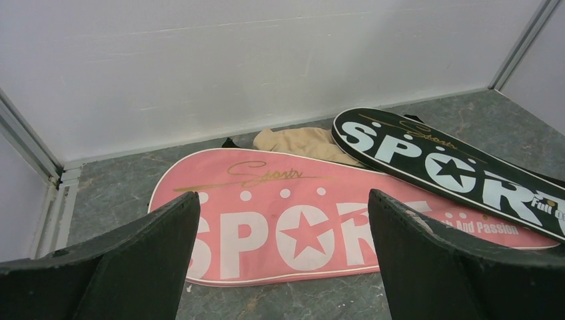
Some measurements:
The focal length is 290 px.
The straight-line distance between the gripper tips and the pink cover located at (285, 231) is 12.5 inches.
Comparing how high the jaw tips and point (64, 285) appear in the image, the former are higher.
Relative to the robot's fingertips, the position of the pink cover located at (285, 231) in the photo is lower.
